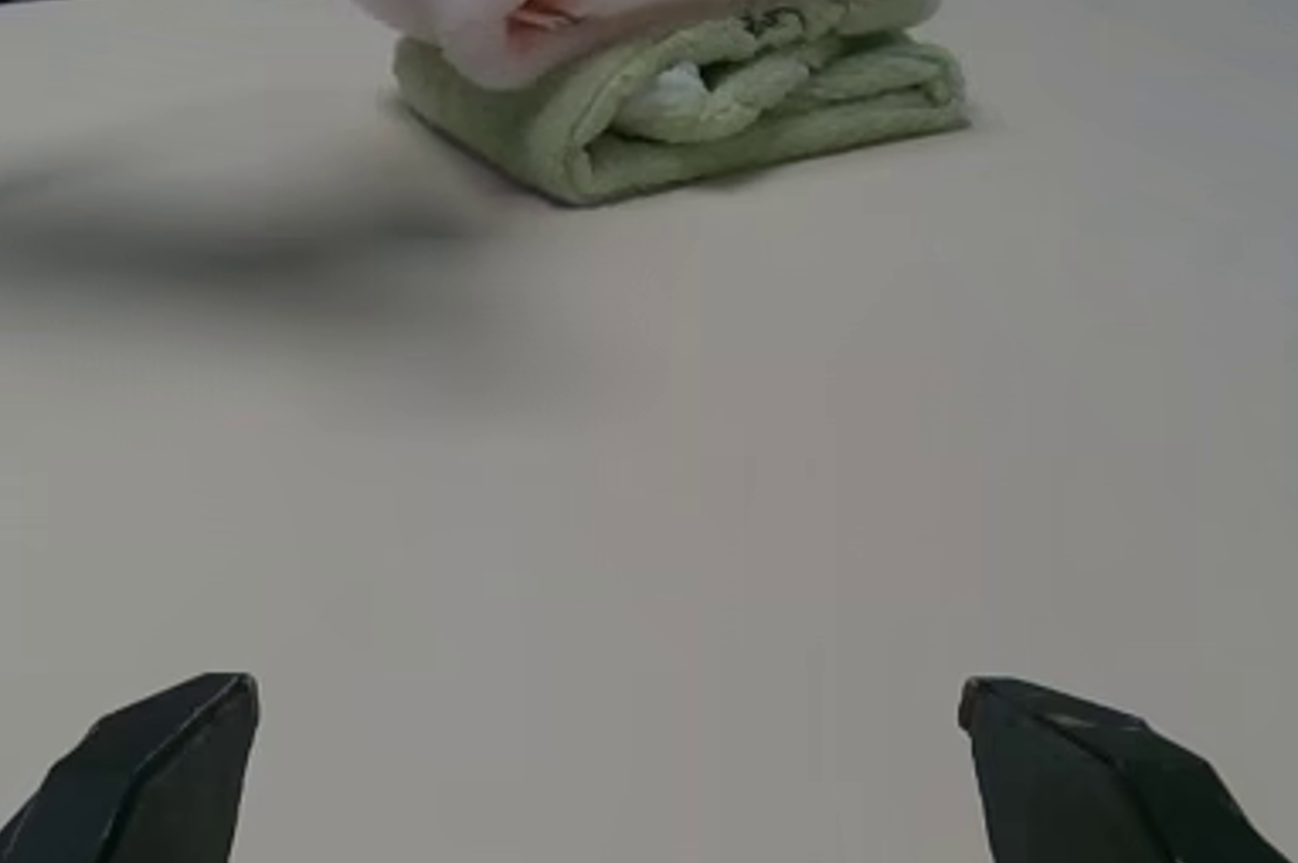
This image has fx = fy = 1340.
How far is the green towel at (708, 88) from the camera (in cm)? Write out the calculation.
Physical size ~ 18.2 cm
Endpoints: (442, 132), (945, 50)
Size in the image = sqrt((945 - 442)**2 + (132 - 50)**2) = 510 px
Depth = focal length * physical size / size in the image = 1340 * 18.2 / 510 = 47.8 cm
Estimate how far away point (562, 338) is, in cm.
36.4
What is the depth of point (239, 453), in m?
0.32
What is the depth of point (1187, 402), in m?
0.34
